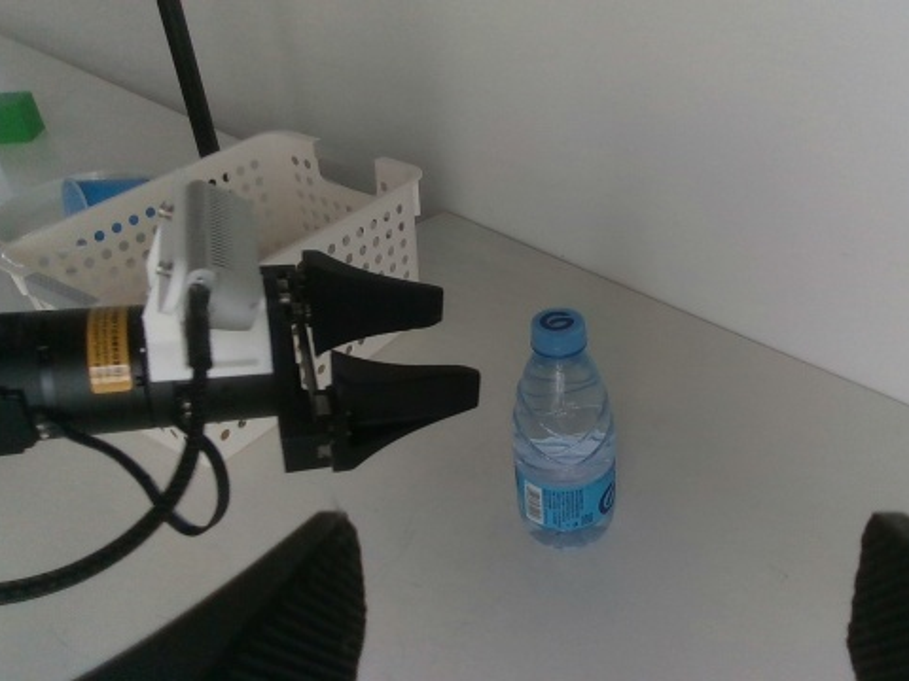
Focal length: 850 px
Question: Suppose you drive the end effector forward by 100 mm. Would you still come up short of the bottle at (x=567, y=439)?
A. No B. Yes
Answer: B.

